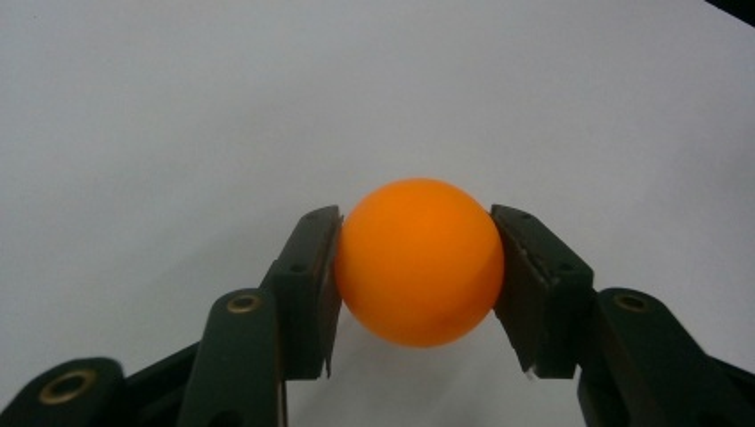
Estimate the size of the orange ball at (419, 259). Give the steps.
True size ≈ 3.3 cm
Edges: (419, 178), (419, 346)
Size in pixels = 346 - 178 = 168 px
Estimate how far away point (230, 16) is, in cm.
20.9
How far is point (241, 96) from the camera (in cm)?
18.2
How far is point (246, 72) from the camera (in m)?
0.191
